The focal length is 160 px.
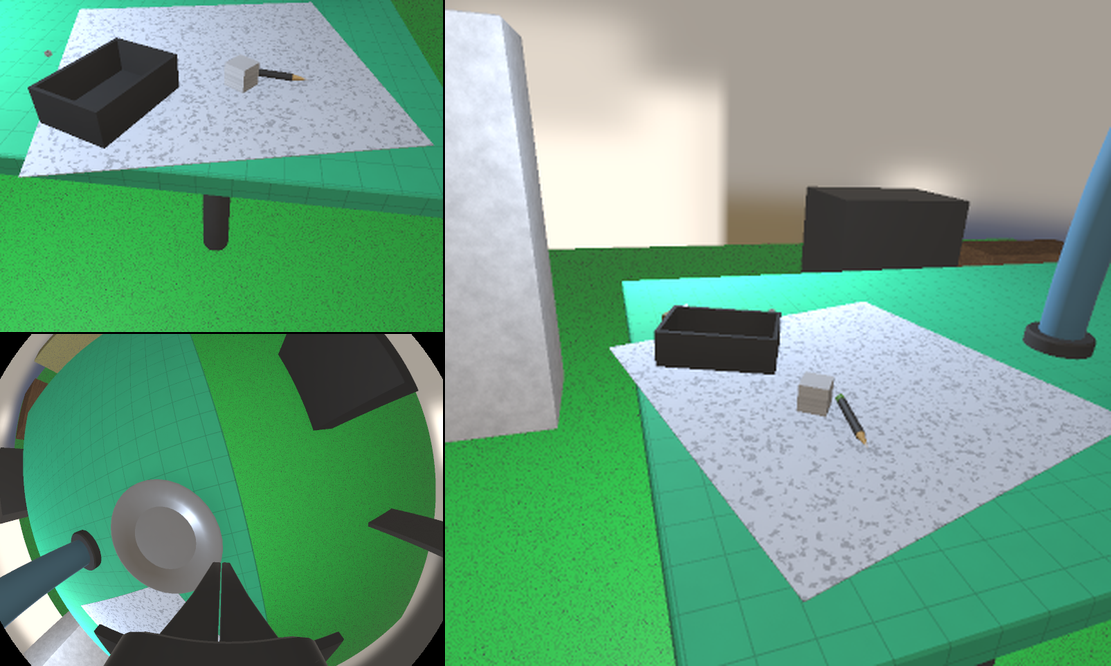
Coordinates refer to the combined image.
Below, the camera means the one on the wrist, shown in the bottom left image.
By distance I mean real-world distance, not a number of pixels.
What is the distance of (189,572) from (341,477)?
1378mm

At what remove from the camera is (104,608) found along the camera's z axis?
26.9cm

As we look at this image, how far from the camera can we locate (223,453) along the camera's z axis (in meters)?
0.215

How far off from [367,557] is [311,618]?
94.0 centimetres

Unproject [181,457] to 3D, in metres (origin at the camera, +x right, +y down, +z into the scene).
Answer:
(-0.058, -0.062, 0.217)

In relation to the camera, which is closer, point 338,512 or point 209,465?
point 209,465

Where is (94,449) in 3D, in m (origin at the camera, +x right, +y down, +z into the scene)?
(-0.245, -0.098, 0.220)

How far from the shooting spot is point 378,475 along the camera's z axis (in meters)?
1.016

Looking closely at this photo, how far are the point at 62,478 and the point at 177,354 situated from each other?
1.198ft

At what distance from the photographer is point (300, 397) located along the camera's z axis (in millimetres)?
982

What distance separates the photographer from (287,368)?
3.036 feet

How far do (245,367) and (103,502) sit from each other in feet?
4.584

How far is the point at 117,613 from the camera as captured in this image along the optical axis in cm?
26.7

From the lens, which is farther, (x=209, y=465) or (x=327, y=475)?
(x=327, y=475)

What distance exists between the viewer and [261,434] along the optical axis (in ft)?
3.410

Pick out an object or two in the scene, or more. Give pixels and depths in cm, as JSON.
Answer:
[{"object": "plate", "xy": [165, 535], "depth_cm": 22.7}]

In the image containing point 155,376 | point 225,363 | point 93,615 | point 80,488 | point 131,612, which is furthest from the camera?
point 225,363

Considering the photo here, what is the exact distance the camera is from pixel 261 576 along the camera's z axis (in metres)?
1.172
